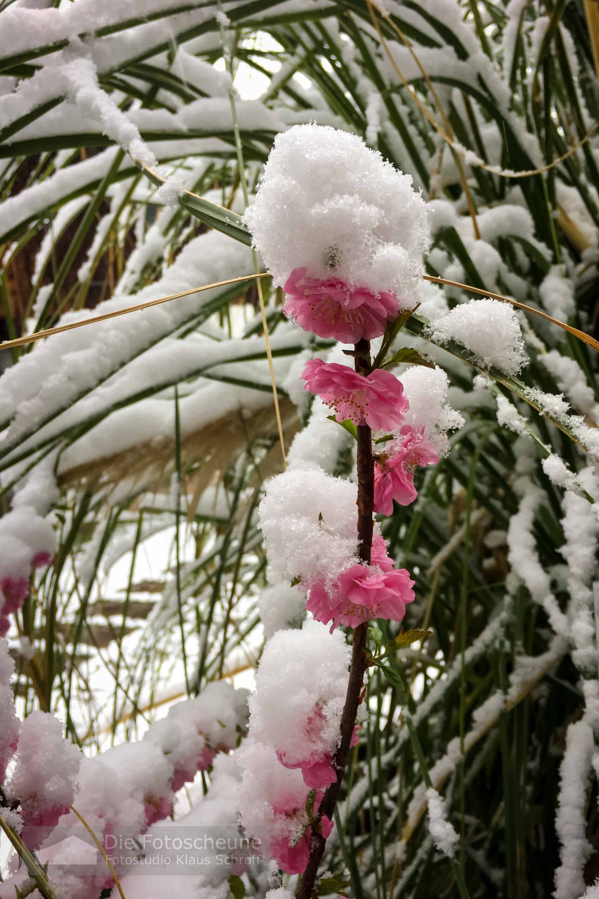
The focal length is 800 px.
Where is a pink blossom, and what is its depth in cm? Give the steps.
Pixel: (338, 307)
Edge pixels: (285, 291), (393, 320)
Apparent size = sqrt((393 - 285)^2 + (320 - 291)^2) = 112 px
Real size ≈ 3.6 cm
Distance from the camera = focal length * real size / apparent size = 800 * 3.6 / 112 = 25.7 cm
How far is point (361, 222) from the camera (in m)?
0.258
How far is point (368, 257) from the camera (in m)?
0.257
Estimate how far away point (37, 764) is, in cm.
33.6
